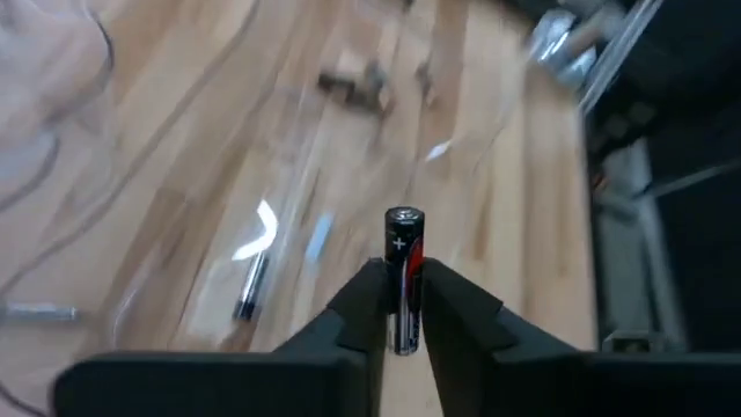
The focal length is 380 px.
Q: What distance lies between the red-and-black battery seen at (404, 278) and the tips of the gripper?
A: 0.7 cm
